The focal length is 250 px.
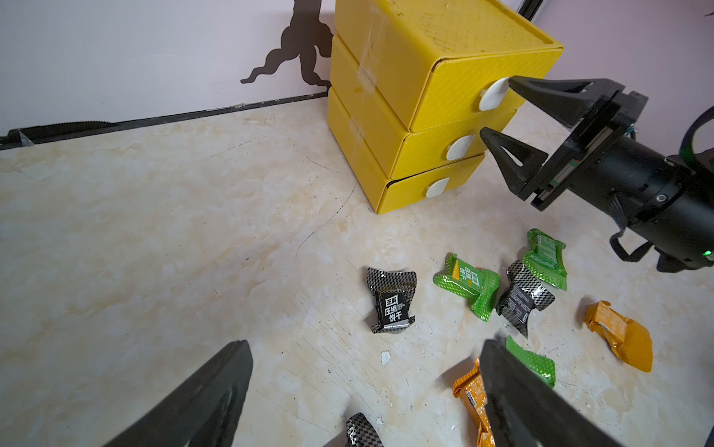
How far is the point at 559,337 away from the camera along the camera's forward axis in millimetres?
338

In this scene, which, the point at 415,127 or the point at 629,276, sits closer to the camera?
the point at 415,127

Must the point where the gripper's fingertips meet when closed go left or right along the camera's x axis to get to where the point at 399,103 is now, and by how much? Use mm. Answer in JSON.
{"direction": "right", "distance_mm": 40}

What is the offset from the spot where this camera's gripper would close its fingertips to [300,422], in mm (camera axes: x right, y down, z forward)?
(-58, 139, 147)

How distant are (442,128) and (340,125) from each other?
0.173 m

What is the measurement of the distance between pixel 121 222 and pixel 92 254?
43mm

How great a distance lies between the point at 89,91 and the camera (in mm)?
368

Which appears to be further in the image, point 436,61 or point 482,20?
point 482,20

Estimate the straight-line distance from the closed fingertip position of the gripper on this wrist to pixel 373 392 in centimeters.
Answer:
21.4

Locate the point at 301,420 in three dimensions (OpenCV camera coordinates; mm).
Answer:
(-57, 189, 243)

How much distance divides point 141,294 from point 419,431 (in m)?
0.326

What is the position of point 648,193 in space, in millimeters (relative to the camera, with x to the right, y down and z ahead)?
(226, -15, 194)

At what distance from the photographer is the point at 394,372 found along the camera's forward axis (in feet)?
0.916

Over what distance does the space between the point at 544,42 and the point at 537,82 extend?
0.077 meters

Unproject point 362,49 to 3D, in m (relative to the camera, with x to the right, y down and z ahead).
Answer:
(0.003, -0.172, 0.280)

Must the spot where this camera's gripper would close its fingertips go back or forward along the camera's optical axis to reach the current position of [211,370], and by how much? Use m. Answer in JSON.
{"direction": "back", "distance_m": 0.019}

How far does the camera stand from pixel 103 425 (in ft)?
0.713

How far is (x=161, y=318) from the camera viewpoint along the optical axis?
0.871ft

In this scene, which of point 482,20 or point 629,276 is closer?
point 482,20

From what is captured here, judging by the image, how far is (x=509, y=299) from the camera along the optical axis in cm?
33.3

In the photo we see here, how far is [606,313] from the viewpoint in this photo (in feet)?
1.145

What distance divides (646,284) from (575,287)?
147 millimetres

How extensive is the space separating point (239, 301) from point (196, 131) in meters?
0.279

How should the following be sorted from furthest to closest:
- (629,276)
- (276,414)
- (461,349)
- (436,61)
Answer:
(629,276) > (461,349) > (276,414) > (436,61)

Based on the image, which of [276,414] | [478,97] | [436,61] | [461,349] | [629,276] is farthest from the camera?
[629,276]

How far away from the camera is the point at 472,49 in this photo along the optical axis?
226mm

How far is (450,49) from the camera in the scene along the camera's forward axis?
0.217m
